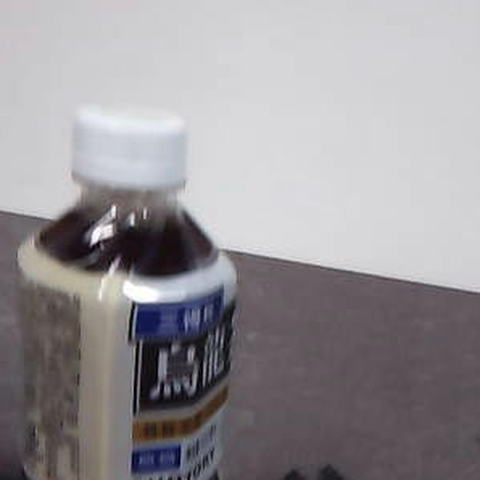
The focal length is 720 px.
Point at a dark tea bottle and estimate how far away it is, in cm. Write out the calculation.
Pixel: (128, 285)
Edges: (25, 397), (226, 394)
Size in the image = sqrt((226 - 25)^2 + (397 - 394)^2) = 201 px
Physical size ≈ 5.7 cm
Depth = focal length * physical size / size in the image = 720 * 5.7 / 201 = 20.4 cm
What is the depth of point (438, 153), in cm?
67.4
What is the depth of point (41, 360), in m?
0.196
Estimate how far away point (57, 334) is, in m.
0.191
